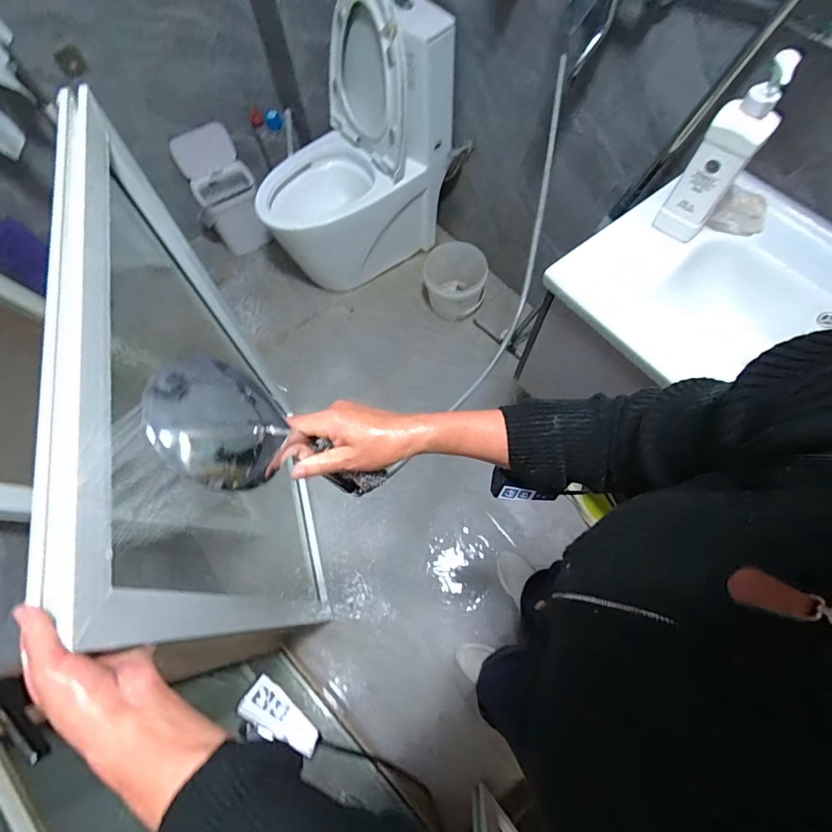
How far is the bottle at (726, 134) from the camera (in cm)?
73.9
